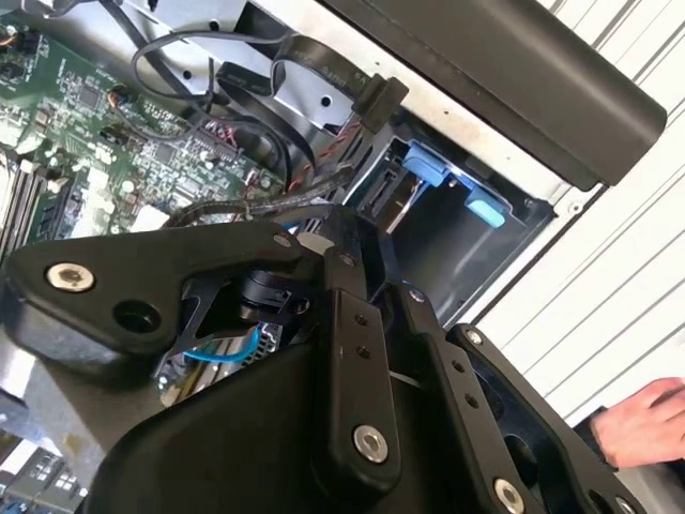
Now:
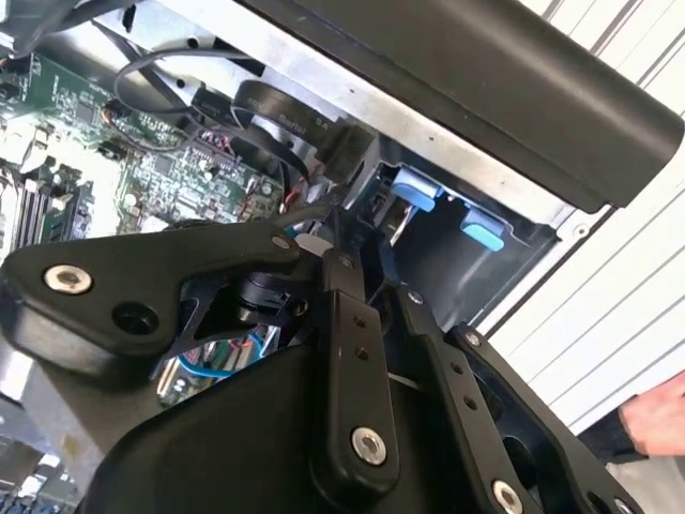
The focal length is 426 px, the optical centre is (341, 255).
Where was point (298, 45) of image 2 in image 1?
[330, 17]
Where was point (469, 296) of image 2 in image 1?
[466, 277]
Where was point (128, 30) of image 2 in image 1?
[153, 9]
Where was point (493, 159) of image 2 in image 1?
[501, 135]
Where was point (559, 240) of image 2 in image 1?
[555, 216]
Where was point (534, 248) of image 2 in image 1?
[531, 228]
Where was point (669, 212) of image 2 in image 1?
[640, 222]
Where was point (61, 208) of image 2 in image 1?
[55, 191]
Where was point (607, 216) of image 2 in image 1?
[599, 194]
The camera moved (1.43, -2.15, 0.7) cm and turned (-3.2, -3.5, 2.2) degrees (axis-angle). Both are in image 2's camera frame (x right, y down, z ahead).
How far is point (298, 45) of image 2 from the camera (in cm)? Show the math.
Same point in image 1: (330, 17)
Lens distortion: small
Without the rotation = (330, 17) rotated by (3.2, 3.5, -2.2) degrees = (346, -15)
Disparity in y = -15 − 45 = -60 px
Pixels from centre = -15 − 255 = -270 px
Depth = (focal length × move down − pixels from centre × move ahead) ÷ disparity = (426 × (-2.15) − (-270) × 0.7) ÷ (-60) = (-915.9 − (-189)) ÷ (-60) = -726.9 ÷ (-60) = 12.1 cm
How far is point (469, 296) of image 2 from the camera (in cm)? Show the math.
Same point in image 1: (466, 277)
Lens distortion: small
Without the rotation = (466, 277) rotated by (3.2, 3.5, -2.2) degrees = (495, 248)
Disparity in y = 248 − 296 = -48 px
Pixels from centre = 248 − 255 = -7 px
Depth = (focal length × move down − pixels from centre × move ahead) ÷ disparity = (426 × (-2.15) − (-7) × 0.7) ÷ (-48) = (-915.9 − (-4.9)) ÷ (-48) = -911 ÷ (-48) = 19.0 cm
